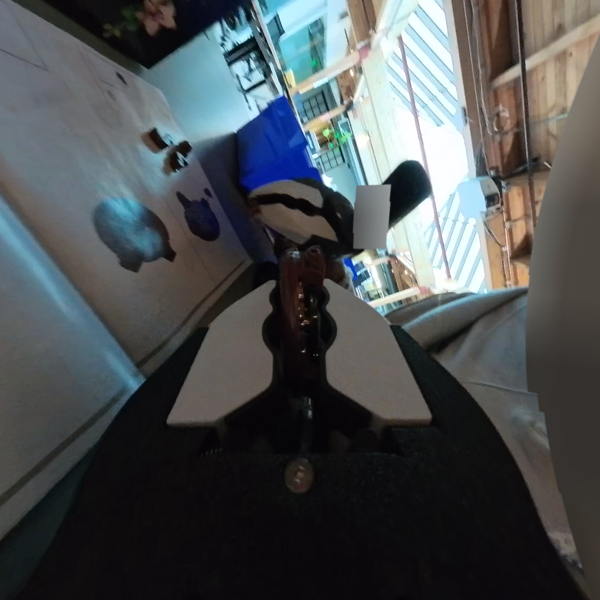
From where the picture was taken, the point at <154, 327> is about 5.3 in away.
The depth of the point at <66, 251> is 4.1 in.
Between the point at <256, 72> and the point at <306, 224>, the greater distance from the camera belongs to the point at <256, 72>.
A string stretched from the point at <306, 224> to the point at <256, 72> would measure 191.9 in.
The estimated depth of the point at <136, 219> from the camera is 5.8 in.
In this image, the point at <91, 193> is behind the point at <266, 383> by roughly 2.1 in.
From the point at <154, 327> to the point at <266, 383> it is 3.6 in.
